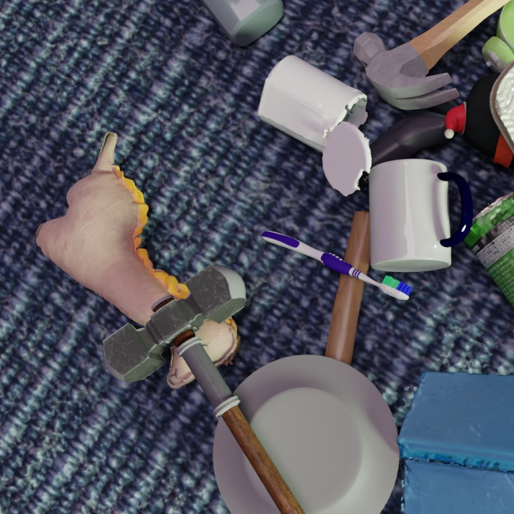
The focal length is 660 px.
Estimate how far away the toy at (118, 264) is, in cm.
69.8
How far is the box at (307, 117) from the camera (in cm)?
66.9
